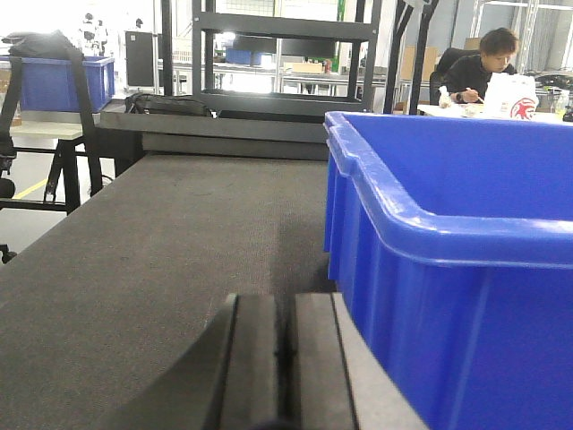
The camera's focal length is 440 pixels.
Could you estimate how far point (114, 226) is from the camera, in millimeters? 599
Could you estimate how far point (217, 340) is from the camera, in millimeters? 88
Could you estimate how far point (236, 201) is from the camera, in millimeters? 714
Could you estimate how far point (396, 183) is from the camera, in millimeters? 237
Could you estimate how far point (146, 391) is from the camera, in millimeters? 73
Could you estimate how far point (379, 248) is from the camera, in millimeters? 239
